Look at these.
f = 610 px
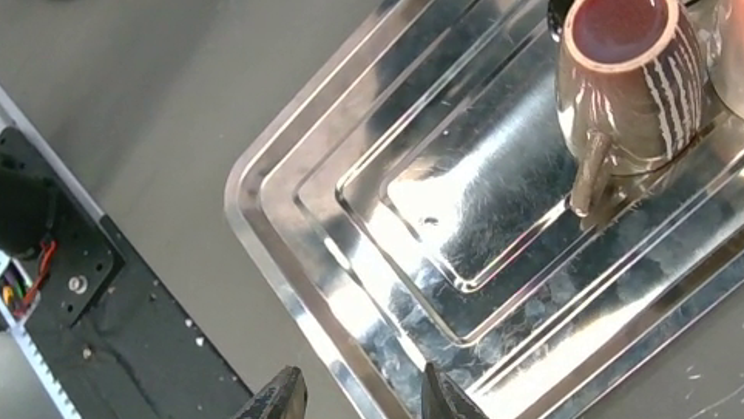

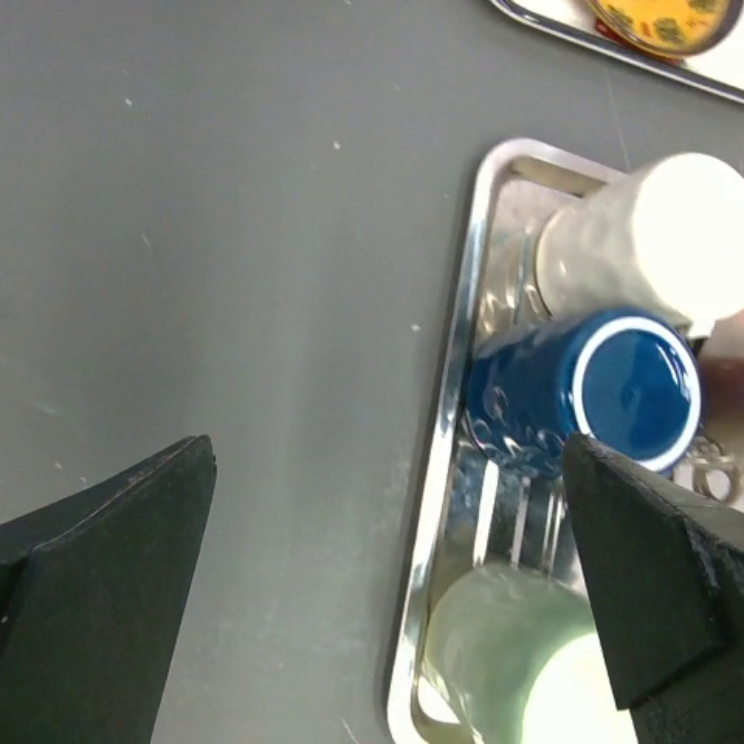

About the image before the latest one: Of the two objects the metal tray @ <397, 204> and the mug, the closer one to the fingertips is the mug.
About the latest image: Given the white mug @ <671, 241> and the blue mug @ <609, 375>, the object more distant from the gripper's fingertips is the white mug.
